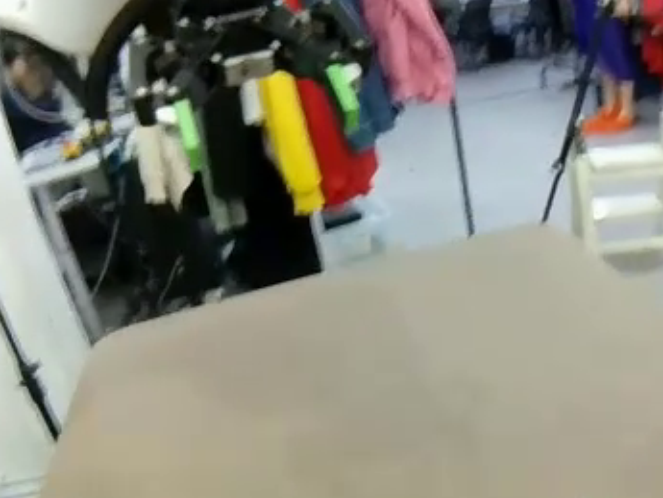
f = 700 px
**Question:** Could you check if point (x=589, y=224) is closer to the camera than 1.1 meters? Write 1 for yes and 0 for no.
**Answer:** 0

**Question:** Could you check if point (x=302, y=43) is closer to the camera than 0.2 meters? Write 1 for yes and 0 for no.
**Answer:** 0

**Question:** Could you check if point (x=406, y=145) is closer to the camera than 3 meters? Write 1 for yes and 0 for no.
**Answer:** 0

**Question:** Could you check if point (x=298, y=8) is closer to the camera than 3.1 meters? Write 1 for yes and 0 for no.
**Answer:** 1

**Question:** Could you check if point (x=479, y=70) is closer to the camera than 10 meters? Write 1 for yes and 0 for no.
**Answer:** 1

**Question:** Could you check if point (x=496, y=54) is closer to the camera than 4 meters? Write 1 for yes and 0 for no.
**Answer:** 0

